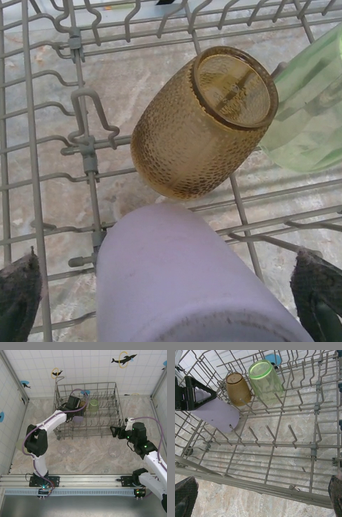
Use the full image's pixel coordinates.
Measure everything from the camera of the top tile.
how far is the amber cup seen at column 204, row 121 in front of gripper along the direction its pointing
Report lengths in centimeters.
5.8 centimeters or so.

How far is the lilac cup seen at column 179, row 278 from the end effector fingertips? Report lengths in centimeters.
0.5 centimeters, roughly.

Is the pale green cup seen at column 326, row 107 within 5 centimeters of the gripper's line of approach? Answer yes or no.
no

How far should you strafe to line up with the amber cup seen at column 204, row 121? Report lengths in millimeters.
Close to 17 millimeters right.

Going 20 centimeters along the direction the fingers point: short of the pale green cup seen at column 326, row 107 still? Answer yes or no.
no

